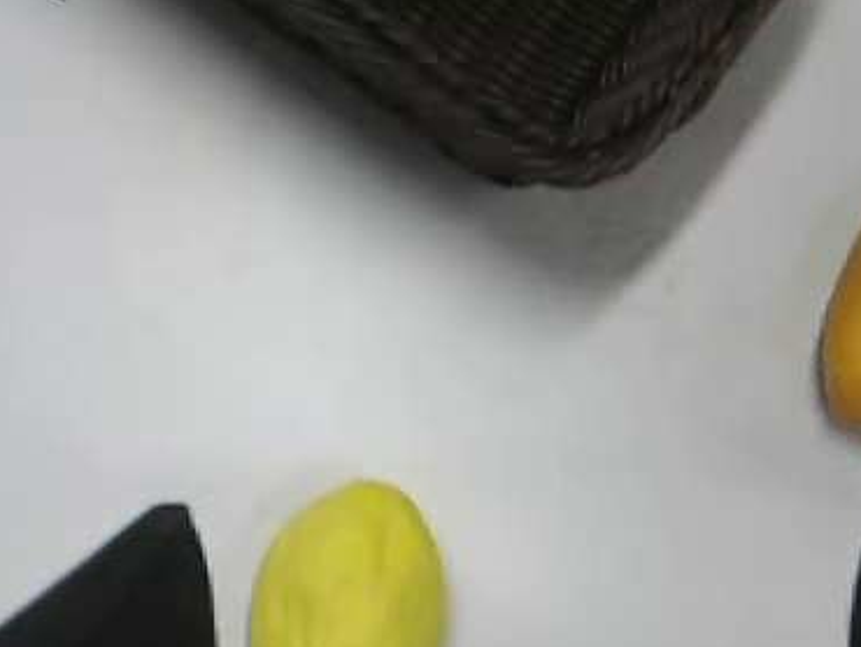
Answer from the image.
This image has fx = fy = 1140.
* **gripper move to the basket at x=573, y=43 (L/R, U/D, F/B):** Right by 1.8 centimeters; up by 0.2 centimeters; forward by 34.5 centimeters
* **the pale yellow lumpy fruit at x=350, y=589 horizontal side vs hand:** Left
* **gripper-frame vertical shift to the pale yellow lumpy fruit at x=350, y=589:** Down by 12.7 centimeters
